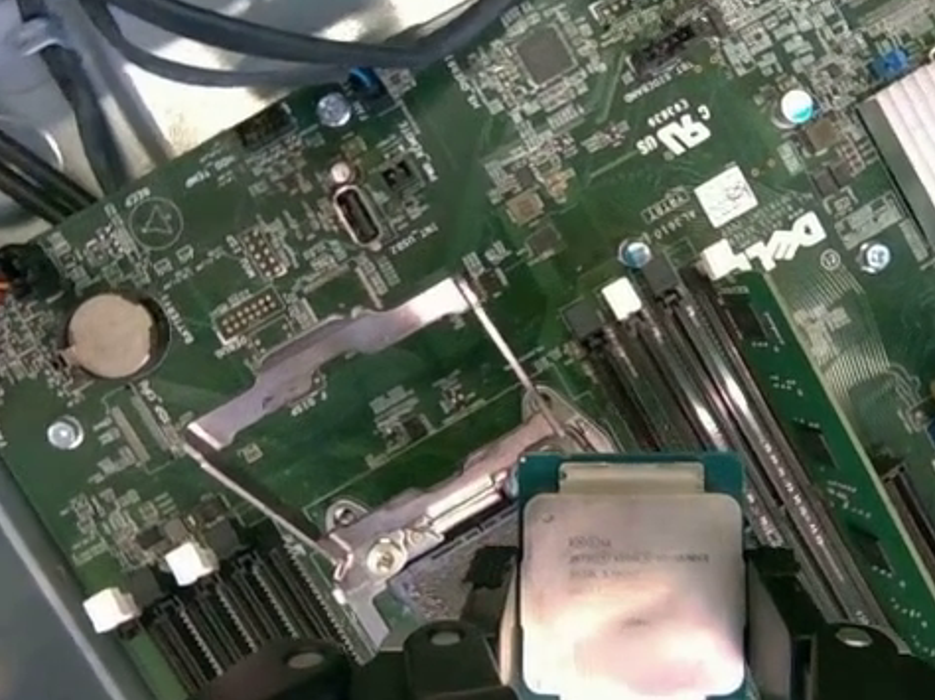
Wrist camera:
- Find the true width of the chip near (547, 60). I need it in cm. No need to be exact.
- About 1 cm.
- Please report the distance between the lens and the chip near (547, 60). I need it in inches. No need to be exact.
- About 8 in.
